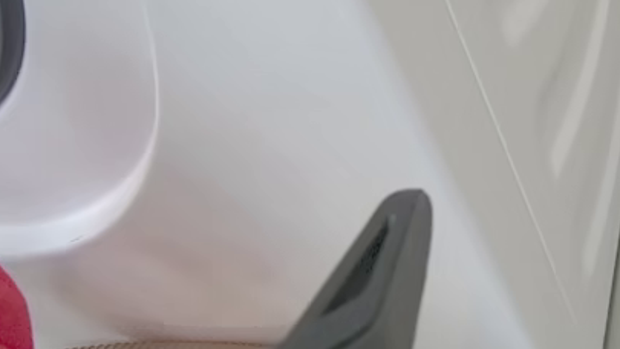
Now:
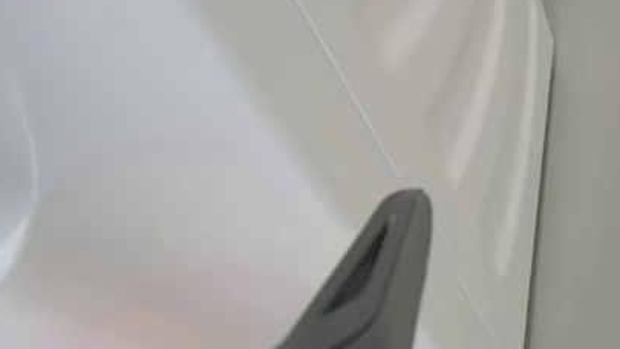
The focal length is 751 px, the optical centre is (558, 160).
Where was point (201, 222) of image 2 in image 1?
[314, 188]
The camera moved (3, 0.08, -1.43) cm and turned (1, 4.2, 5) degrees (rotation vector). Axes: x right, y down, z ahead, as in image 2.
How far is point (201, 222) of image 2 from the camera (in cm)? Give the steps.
In image 1: (314, 188)
Lens distortion: small
Corrected for the turn = (314, 188) rotated by (-1, -4.2, -5) degrees = (255, 226)
Parallax in x = 255 - 201 = 54 px
Pixels from centre = 255 - 558 = -303 px
Depth = (focal length * move right - pixels from centre * move ahead) / parallax = (751 * 3 - (-303) * (-1.43)) / 54 = (2253 - 433.29) / 54 = 1819.71 / 54 = 33.7 cm
